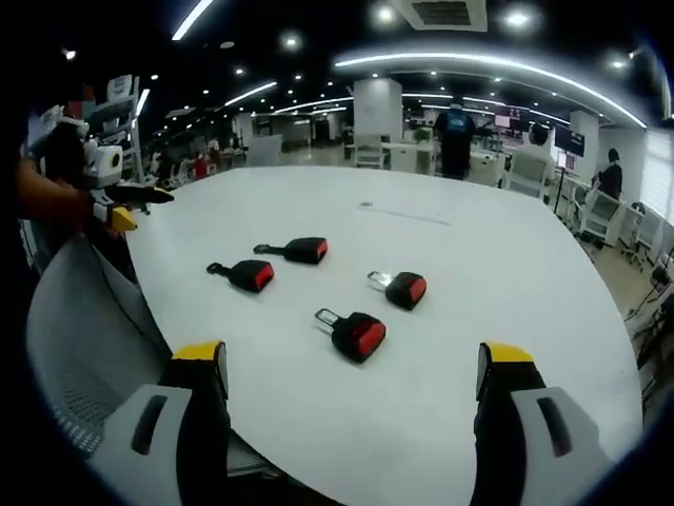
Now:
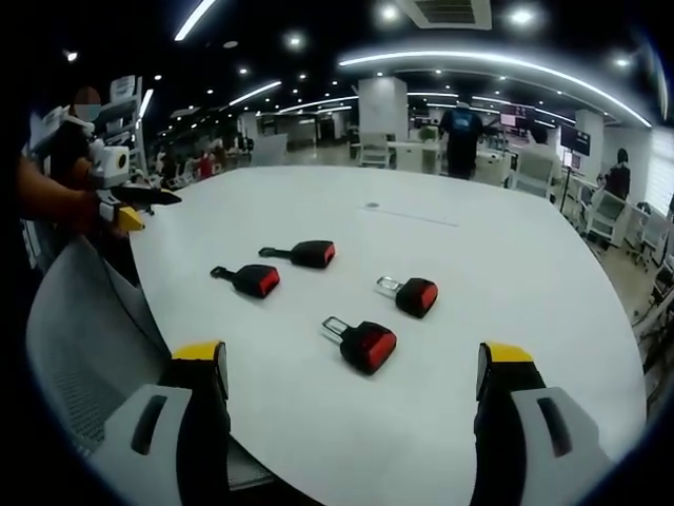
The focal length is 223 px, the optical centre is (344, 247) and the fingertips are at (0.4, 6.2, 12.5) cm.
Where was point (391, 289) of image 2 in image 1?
[381, 283]
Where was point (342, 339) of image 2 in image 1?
[334, 329]
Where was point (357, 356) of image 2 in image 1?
[347, 344]
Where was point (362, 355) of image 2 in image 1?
[353, 344]
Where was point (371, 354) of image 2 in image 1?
[361, 343]
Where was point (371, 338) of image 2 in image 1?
[361, 328]
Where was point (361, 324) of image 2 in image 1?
[352, 314]
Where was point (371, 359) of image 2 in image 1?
[361, 348]
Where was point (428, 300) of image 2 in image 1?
[416, 293]
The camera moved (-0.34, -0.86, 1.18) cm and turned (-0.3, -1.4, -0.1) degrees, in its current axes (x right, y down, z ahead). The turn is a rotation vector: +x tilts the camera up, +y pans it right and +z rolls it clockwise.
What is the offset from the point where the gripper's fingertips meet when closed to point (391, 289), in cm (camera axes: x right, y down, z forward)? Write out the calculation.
Match in image 1: (381, 283)
Lens distortion: small
Without the rotation = (381, 283) rotated by (0.3, 1.4, 0.1) degrees = (387, 282)
Shift in y = 282 - 289 = -7 px, too small to triangulate
Depth: about 32.3 cm
Right of the camera: about 7.0 cm
Down from the camera: about 6.2 cm
Offset = (right, down, depth) - fingertips = (7.0, 6.2, 32.3) - (0.4, 6.2, 12.5) = (6.6, 0.0, 19.8) cm
Would closing now pinch that exact spot? no
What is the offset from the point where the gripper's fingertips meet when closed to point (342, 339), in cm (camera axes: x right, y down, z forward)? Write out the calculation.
Match in image 1: (334, 329)
Lens distortion: too large to triangulate
Depth: about 23.0 cm
Right of the camera: about -0.1 cm
Down from the camera: about 10.1 cm
Offset = (right, down, depth) - fingertips = (-0.1, 10.1, 23.0) - (0.4, 6.2, 12.5) = (-0.5, 3.9, 10.5) cm
Would closing now pinch that exact spot? no
